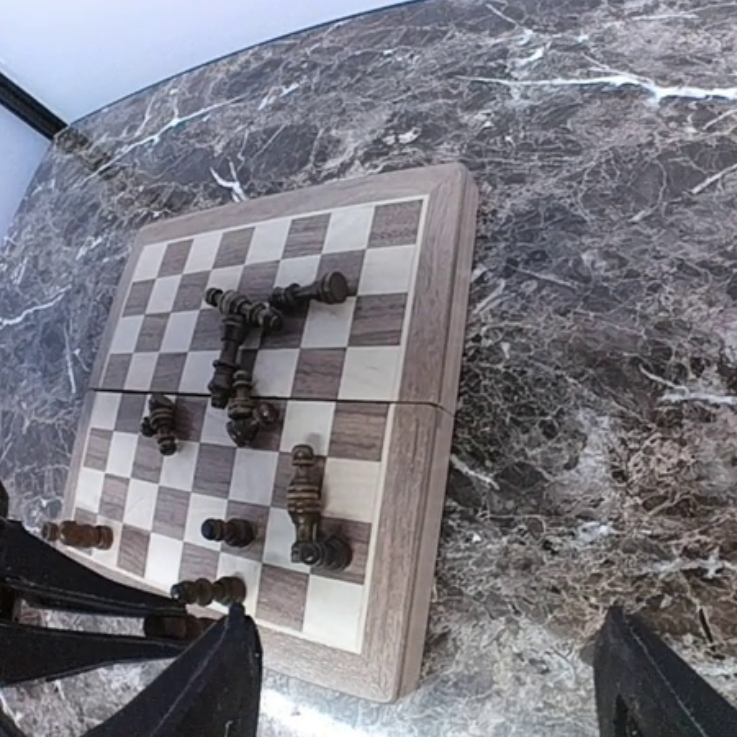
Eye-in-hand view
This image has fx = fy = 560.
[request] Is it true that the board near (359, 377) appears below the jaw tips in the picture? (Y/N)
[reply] N
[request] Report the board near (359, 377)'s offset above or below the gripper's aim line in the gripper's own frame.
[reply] down 4.1 centimetres
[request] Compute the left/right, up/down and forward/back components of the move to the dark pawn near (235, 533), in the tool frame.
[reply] left 9.9 centimetres, down 10.8 centimetres and forward 14.3 centimetres
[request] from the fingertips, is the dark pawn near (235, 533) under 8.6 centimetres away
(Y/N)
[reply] N
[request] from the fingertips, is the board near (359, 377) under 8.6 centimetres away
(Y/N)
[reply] N
